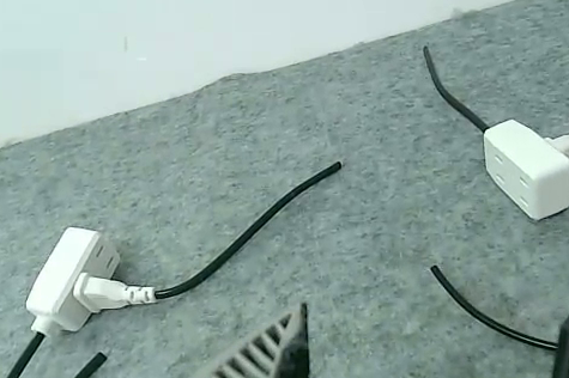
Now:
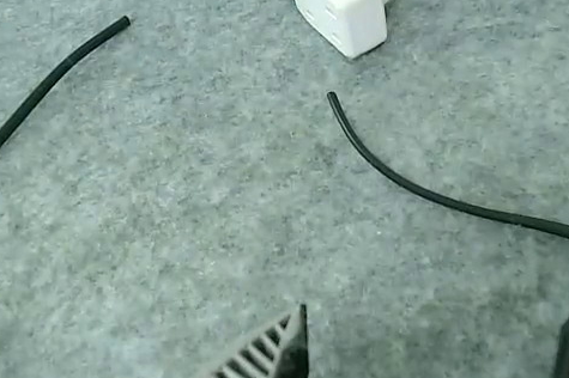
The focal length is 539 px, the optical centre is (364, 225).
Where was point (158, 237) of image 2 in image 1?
[354, 355]
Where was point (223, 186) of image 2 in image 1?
[413, 319]
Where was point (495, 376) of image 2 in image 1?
out of view
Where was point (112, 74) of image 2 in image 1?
[323, 208]
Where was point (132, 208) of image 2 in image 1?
[332, 326]
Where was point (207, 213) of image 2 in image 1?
[397, 341]
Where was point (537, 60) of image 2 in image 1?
out of view
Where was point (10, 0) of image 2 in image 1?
[247, 139]
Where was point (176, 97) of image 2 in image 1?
[376, 234]
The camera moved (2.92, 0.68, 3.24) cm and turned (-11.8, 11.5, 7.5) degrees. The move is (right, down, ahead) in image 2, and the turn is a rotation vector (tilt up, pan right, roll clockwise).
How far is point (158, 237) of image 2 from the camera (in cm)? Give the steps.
Same point in image 1: (354, 355)
Lens distortion: small
With the camera's turn undone = (354, 355) rotated by (11.8, -11.5, -7.5) degrees = (256, 250)
Parallax in x = 256 − 158 = 98 px
Pixels from centre = 256 − 364 = -108 px
Depth = (focal length × move right − pixels from centre × move ahead) / parallax = (539 × 2.92 − (-108) × 3.24) / 98 = (1573.88 − (-349.92)) / 98 = 1923.8 / 98 = 19.6 cm
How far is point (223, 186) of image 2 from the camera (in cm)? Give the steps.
Same point in image 1: (413, 319)
Lens distortion: small
With the camera's turn undone = (413, 319) rotated by (11.8, -11.5, -7.5) degrees = (309, 207)
Parallax in x = 309 − 223 = 86 px
Pixels from centre = 309 − 364 = -55 px
Depth = (focal length × move right − pixels from centre × move ahead) / parallax = (539 × 2.92 − (-55) × 3.24) / 86 = (1573.88 − (-178.2)) / 86 = 1752.08 / 86 = 20.4 cm
